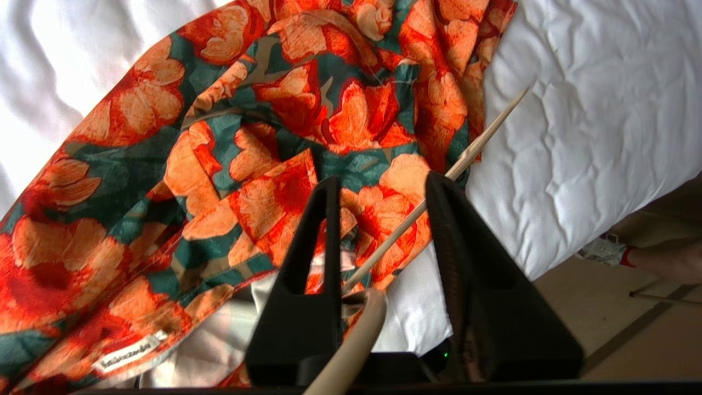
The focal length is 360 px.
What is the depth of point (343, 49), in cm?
29.1
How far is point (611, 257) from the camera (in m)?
1.279
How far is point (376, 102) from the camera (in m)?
0.301
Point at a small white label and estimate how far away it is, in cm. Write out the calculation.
Position in the image: (124, 353)
Opposite edges: (96, 369), (166, 336)
Apparent span = sqrt((166 - 96)^2 + (369 - 336)^2) = 77 px
True span: about 5.7 cm
Distance = focal length * true span / apparent span = 360 * 5.7 / 77 = 26.6 cm
